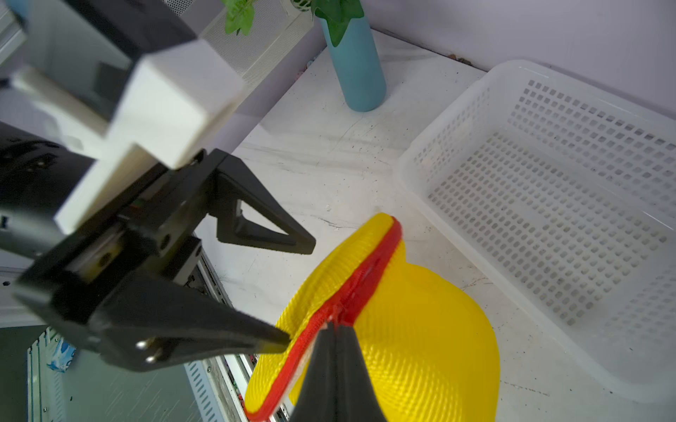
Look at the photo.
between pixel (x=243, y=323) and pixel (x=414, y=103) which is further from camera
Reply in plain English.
Pixel (x=414, y=103).
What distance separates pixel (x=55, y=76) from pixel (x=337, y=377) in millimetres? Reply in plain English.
About 111 millimetres, straight-line.
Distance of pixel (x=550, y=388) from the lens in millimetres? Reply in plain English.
Somewhere near 312 millimetres.
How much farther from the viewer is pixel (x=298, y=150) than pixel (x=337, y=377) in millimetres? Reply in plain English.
The gap is 533 millimetres.
